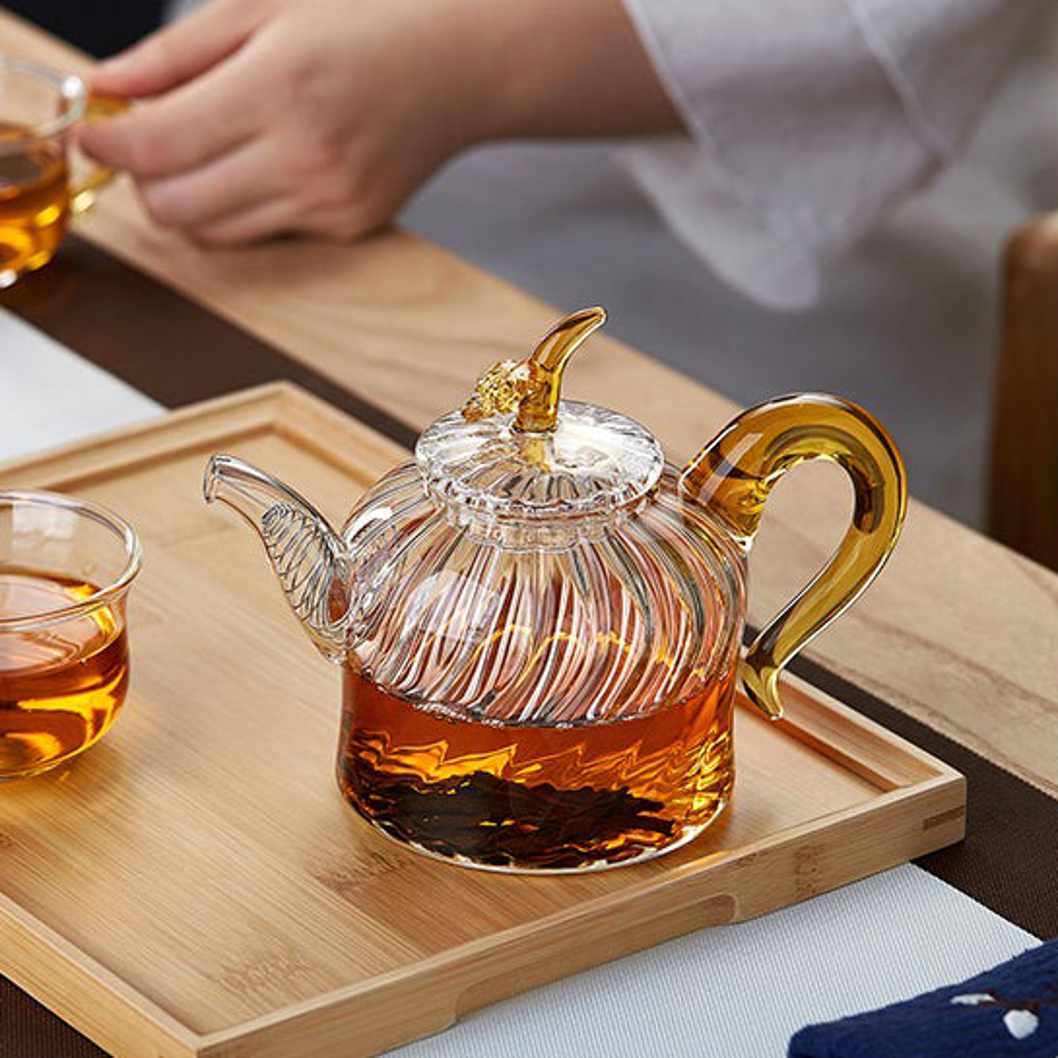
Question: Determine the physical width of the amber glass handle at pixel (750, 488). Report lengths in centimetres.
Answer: approximately 5.5 centimetres

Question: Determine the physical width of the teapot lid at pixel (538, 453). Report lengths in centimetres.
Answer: approximately 5.7 centimetres

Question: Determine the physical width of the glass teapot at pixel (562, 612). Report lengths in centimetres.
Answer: approximately 14.8 centimetres

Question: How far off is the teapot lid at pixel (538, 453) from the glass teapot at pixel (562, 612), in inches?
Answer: approximately 1.6 inches

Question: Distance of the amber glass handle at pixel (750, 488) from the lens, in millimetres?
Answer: approximately 825 millimetres

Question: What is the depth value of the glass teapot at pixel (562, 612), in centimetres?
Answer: approximately 78.6 centimetres

